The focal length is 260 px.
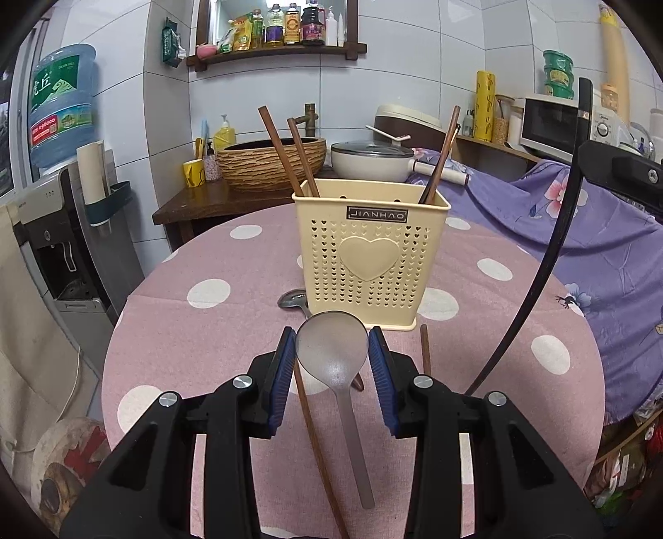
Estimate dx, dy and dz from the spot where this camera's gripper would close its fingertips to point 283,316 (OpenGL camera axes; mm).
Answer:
(-60, -27, -182)

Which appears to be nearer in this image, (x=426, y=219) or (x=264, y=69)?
(x=426, y=219)

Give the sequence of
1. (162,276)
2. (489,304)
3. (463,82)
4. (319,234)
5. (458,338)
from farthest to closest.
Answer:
(463,82) > (162,276) > (489,304) > (458,338) > (319,234)

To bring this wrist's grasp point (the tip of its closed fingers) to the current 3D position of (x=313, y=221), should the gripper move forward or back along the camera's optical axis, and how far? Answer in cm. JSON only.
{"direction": "forward", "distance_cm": 9.9}

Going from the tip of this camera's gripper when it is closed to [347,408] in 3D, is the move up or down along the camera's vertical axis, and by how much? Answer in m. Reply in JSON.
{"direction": "down", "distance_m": 0.037}

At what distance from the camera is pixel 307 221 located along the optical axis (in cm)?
22.7

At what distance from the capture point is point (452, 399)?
6.7cm

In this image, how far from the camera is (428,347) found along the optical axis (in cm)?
26.4

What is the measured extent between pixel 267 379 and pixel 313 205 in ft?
0.545

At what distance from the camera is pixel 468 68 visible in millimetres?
888

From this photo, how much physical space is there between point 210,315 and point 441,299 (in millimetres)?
317

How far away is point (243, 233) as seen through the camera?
0.515m

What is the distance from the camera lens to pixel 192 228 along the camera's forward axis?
2.405 feet

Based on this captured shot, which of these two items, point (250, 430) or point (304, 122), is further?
point (304, 122)

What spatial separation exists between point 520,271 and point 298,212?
431 mm

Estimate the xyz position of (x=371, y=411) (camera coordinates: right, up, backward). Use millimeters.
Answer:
(37, -132, -206)

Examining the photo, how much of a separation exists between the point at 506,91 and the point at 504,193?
69.5 centimetres

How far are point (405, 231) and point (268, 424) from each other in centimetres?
19.5

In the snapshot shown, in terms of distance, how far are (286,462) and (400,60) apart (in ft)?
4.535

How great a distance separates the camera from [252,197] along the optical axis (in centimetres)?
72.1

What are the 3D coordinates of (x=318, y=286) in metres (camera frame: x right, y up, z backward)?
(-0.014, -0.020, -0.272)

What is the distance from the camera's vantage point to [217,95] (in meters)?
0.860

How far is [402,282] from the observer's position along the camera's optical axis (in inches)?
10.03

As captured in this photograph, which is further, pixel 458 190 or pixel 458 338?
pixel 458 190

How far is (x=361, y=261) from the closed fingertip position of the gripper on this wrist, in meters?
0.124

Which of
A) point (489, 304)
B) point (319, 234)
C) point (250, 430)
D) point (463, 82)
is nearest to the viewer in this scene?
point (250, 430)

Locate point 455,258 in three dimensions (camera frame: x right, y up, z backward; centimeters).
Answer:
(22.8, 1.7, -42.9)
